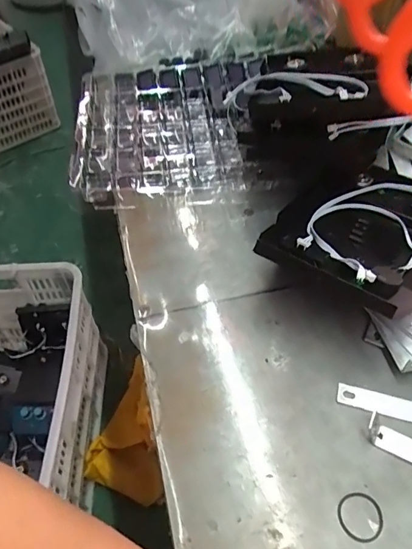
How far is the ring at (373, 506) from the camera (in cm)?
30.9
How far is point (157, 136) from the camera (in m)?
0.538
